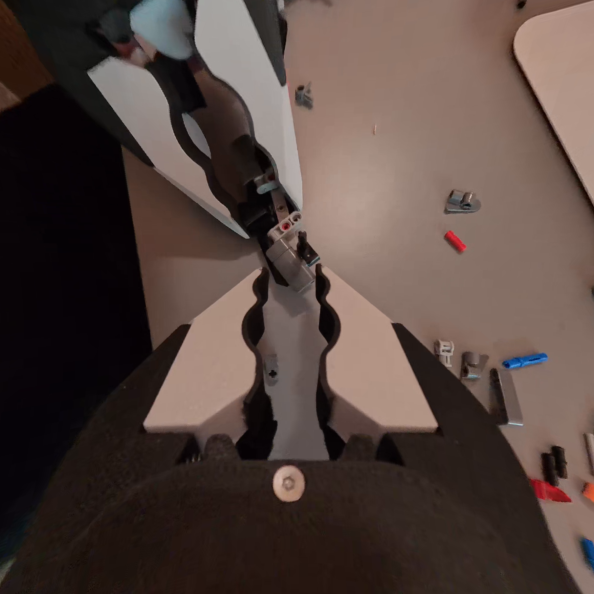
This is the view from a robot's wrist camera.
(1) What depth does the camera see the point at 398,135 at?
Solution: 199 millimetres.
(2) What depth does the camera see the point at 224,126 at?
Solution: 203 millimetres.
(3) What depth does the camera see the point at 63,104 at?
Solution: 261 millimetres.
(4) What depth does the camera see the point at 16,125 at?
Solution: 224 millimetres.
